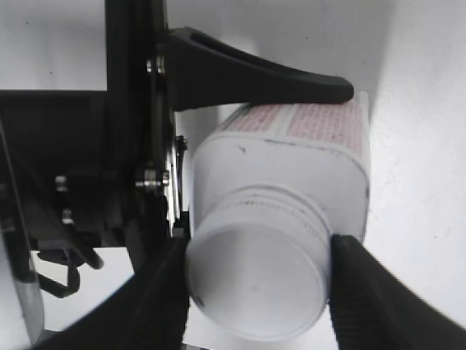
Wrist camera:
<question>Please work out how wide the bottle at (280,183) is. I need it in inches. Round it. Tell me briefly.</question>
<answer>Close to 2 in.</answer>
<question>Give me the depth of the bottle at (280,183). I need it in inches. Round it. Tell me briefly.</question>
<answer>Close to 4 in.</answer>
